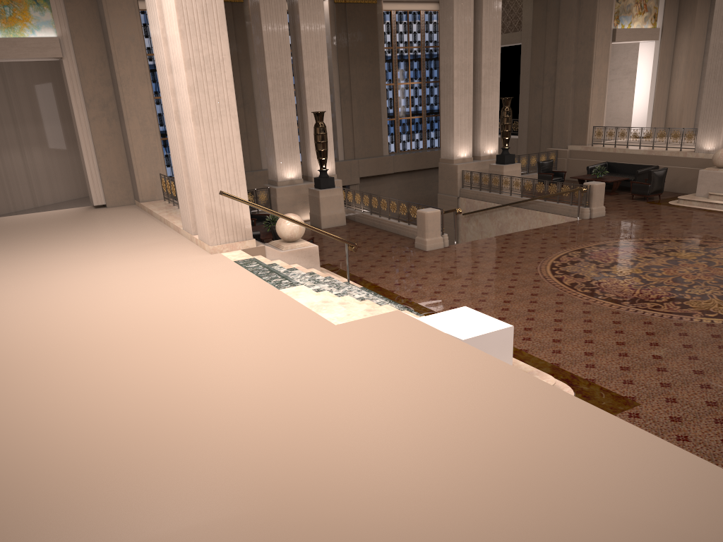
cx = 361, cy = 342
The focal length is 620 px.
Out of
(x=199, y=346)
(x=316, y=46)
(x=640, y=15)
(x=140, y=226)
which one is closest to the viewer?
(x=199, y=346)

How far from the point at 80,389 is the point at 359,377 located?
239 cm

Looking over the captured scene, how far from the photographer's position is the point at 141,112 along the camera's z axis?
13820 mm

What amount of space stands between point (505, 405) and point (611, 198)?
48.7ft

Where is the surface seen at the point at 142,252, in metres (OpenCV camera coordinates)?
(-3.55, -1.47, 10.11)

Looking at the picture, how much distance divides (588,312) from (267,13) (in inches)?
441

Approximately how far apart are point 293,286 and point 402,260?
5058 mm

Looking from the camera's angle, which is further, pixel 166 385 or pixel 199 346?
pixel 199 346

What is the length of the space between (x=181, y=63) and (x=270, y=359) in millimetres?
5380

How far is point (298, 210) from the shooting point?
1676 cm

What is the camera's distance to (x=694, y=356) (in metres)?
7.52

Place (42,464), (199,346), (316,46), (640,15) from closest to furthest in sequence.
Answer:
(42,464), (199,346), (316,46), (640,15)

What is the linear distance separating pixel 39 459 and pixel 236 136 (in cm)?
640

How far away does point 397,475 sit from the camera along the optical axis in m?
3.87

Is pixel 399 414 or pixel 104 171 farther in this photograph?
pixel 104 171

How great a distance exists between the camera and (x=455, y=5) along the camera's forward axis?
57.4 ft

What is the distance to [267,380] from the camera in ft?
17.3

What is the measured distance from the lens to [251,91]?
72.4 ft

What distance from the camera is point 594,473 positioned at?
12.4 ft

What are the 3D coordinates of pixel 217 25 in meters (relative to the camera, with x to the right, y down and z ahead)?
(-2.02, -4.47, 8.76)

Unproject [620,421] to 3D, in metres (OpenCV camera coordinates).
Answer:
(1.80, 0.55, 4.32)

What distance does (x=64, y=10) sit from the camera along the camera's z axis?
13197mm

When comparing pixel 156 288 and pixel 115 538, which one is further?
pixel 156 288
